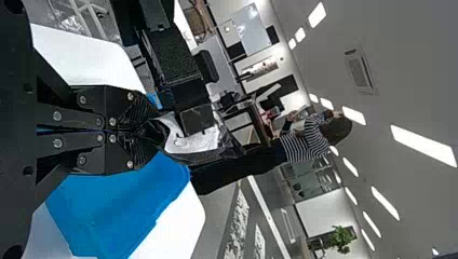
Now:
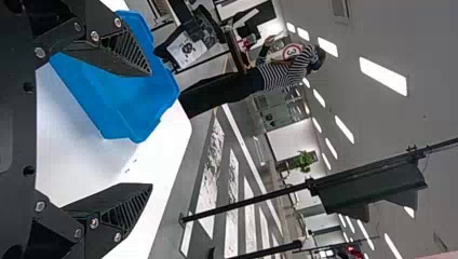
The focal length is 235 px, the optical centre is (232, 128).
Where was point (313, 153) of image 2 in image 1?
[351, 229]
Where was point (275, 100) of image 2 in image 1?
[303, 169]
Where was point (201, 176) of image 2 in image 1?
[222, 258]
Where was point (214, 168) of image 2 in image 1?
[237, 249]
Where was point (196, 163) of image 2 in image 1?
[216, 244]
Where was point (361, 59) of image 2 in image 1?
[392, 127]
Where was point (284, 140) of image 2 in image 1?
[316, 213]
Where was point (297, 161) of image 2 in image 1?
[333, 238]
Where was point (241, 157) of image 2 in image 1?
[268, 233]
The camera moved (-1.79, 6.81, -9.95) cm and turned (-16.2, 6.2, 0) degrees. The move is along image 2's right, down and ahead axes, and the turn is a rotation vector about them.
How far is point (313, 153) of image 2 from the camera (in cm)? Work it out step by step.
Same point in image 1: (351, 229)
Lens distortion: small
Without the rotation = (351, 229) rotated by (16.2, -6.2, 0) degrees = (313, 154)
Disparity in y = 154 - 153 = 1 px, too small to triangulate
Depth: about 621.1 cm
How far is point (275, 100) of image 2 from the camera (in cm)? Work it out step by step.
Same point in image 1: (303, 169)
Lens distortion: small
Without the rotation = (303, 169) rotated by (16.2, -6.2, 0) degrees = (275, 102)
Disparity in y = 102 - 100 = 2 px, too small to triangulate
Depth: about 625.8 cm
